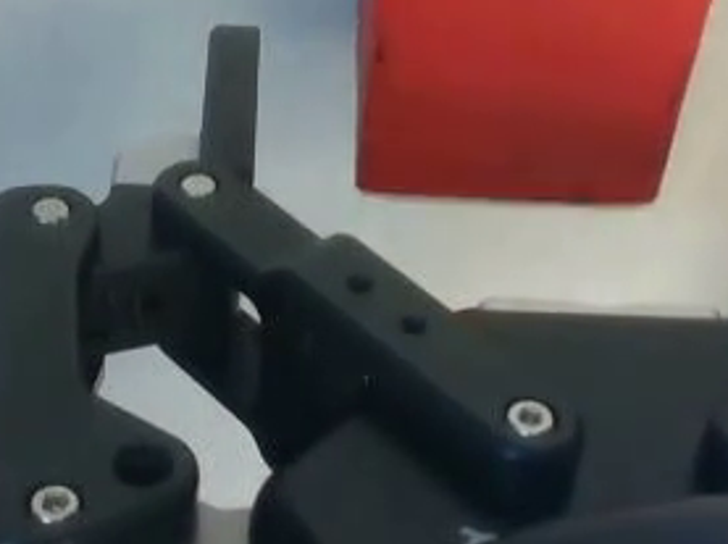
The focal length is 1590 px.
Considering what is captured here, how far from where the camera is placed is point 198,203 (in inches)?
6.83

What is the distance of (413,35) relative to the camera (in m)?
0.238

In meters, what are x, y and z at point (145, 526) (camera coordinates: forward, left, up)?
(0.140, 0.019, -0.022)

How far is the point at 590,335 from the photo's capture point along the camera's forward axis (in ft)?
0.511

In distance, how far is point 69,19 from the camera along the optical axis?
0.974 ft

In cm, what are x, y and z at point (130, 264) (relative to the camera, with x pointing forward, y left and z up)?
(17.6, 2.6, 0.1)

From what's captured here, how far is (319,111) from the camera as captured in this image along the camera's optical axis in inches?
12.23

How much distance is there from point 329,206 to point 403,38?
0.091m

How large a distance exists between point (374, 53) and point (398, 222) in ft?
0.299

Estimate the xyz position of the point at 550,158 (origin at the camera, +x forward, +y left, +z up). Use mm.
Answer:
(253, -30, 18)

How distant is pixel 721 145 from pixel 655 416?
0.180 meters

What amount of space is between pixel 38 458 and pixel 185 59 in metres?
0.170

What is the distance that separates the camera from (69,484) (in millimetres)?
140

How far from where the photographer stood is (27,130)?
0.314 meters

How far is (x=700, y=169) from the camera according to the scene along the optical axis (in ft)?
1.045

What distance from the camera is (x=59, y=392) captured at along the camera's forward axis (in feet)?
0.494
